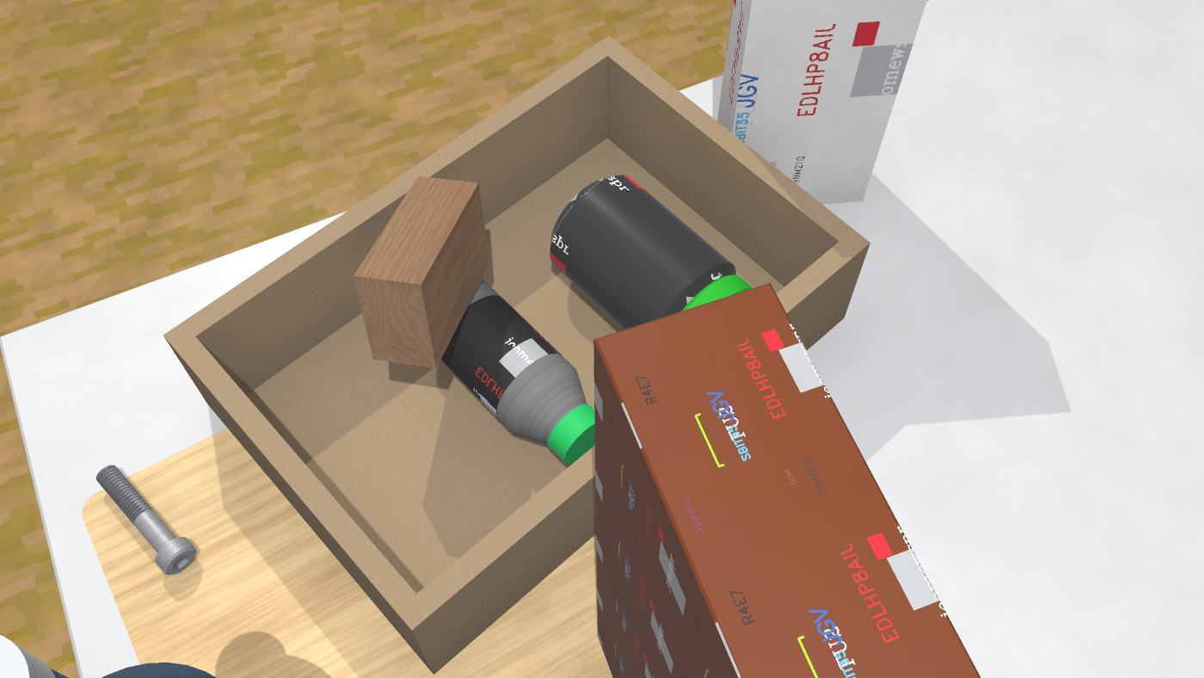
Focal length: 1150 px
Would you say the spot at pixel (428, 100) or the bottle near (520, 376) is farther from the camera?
spot at pixel (428, 100)
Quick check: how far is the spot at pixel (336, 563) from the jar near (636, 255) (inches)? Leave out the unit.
8.7
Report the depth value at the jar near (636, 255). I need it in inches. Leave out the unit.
23.8
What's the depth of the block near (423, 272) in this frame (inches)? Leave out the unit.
21.1
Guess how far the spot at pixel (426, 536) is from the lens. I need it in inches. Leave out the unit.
23.3
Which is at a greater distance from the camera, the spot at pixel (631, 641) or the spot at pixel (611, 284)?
spot at pixel (611, 284)
